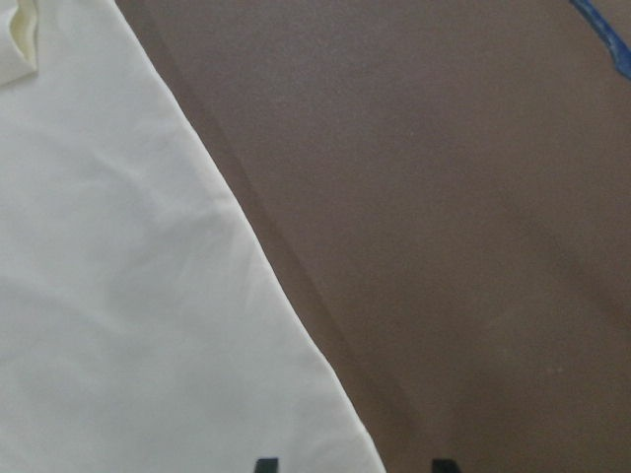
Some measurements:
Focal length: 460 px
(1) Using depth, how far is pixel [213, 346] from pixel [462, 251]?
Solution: 101mm
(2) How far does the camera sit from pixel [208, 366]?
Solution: 172mm
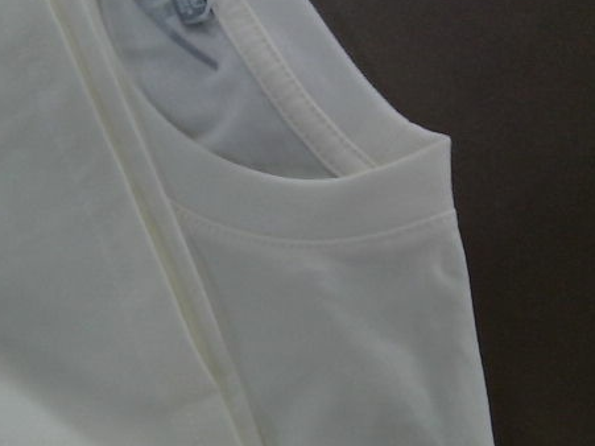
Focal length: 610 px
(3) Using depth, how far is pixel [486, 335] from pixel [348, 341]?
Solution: 43mm
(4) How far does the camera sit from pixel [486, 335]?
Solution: 190mm
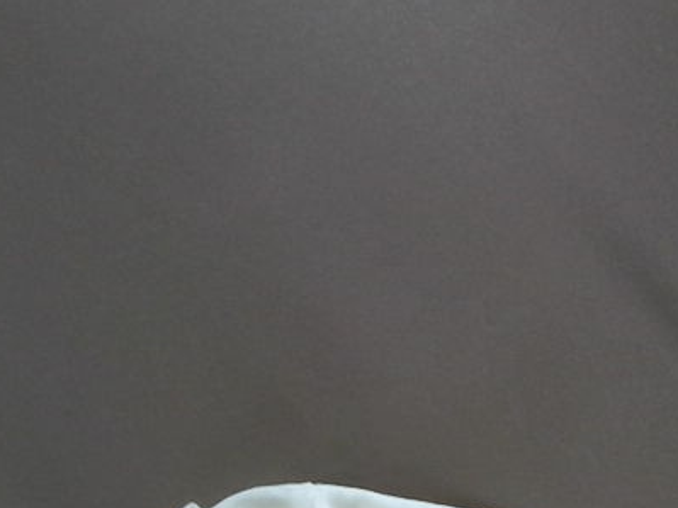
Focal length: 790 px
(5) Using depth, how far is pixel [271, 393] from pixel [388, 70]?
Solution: 98mm
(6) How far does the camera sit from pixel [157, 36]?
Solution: 239mm
